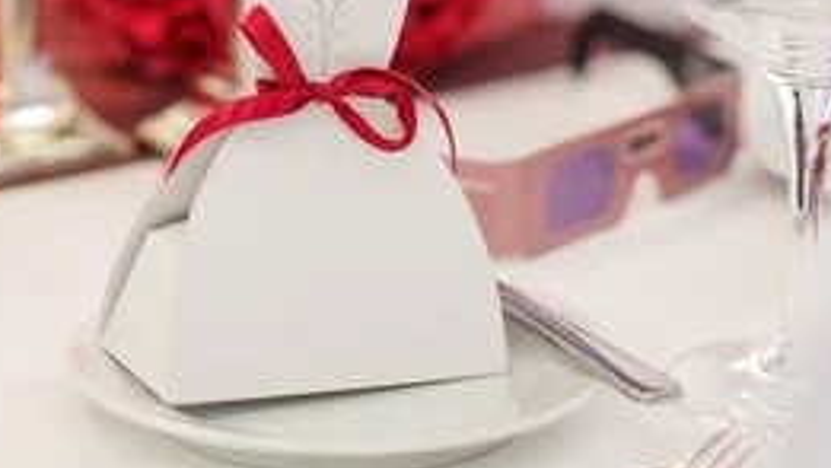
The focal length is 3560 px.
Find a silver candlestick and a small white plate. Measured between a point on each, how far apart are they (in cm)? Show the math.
Silver candlestick: at (14, 58), depth ≈ 132.5 cm
Small white plate: at (348, 415), depth ≈ 101.2 cm
Gap across the image ≈ 14.5 cm
Depth gap = 132.5 - 101.2 = 31.3 cm
Total distance = sqrt(gap across the image^2 + depth gap^2) = sqrt(14.5^2 + 31.3^2) = 34.5 cm
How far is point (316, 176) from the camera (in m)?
1.026
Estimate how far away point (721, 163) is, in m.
1.274
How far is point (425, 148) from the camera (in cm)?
103.7
